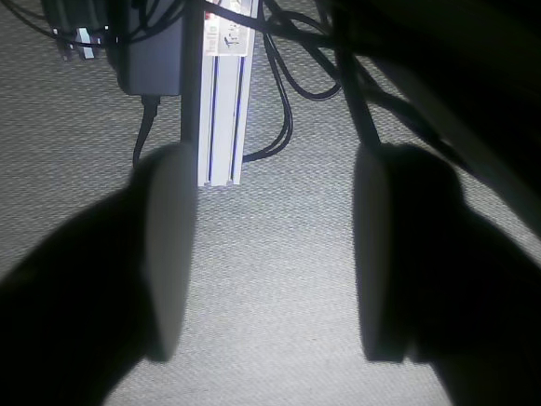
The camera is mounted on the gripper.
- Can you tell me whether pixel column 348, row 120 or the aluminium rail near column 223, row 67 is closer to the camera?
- The aluminium rail near column 223, row 67
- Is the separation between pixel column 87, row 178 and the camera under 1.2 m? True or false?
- True
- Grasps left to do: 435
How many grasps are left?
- 435 grasps
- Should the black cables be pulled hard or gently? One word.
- Gently
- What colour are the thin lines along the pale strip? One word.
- Blue
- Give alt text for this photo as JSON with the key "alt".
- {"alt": "Gripper view of a grey textured surface with dark cables and a long pale strip"}
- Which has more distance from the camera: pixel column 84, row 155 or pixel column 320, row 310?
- Pixel column 320, row 310
